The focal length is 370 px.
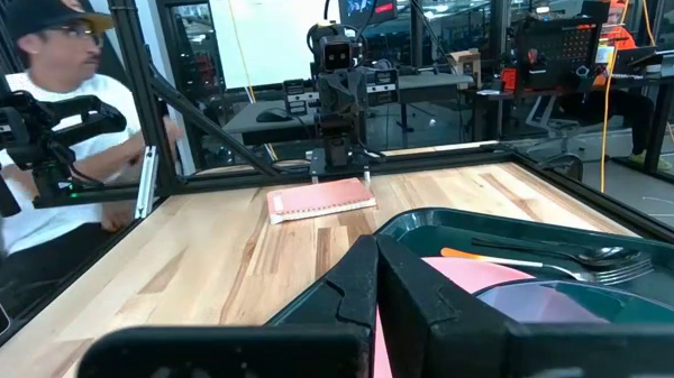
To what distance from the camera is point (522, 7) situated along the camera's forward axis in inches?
131.10

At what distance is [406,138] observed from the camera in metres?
3.537

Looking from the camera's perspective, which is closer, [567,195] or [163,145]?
[567,195]

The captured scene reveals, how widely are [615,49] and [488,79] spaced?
2.559 ft

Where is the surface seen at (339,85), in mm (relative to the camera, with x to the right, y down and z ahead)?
(5, -156, 549)

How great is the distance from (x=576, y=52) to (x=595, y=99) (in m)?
0.984

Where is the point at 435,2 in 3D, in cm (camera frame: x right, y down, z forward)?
(93.9, -178.1, 342.8)

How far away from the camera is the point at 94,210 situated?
80.6 centimetres

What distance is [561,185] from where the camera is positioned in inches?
24.07

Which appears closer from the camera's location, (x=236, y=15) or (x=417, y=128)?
(x=236, y=15)

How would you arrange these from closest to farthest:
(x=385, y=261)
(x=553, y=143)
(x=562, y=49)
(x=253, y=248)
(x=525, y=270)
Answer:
1. (x=385, y=261)
2. (x=525, y=270)
3. (x=253, y=248)
4. (x=562, y=49)
5. (x=553, y=143)

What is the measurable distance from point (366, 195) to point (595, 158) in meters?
3.313

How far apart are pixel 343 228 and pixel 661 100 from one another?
10.314 feet

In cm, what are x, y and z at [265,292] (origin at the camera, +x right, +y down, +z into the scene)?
(-8.1, 11.8, 42.0)

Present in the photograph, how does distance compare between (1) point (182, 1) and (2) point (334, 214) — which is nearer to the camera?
(2) point (334, 214)

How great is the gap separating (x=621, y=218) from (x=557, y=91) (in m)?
2.036

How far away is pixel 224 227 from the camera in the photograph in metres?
0.594

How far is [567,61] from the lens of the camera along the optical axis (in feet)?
6.849

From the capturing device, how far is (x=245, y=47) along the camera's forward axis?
2.944 meters

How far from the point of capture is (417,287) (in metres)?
0.071

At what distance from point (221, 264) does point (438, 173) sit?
18.12 inches

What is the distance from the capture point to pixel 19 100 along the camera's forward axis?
68.4 centimetres

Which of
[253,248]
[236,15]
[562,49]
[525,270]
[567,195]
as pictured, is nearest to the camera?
[525,270]
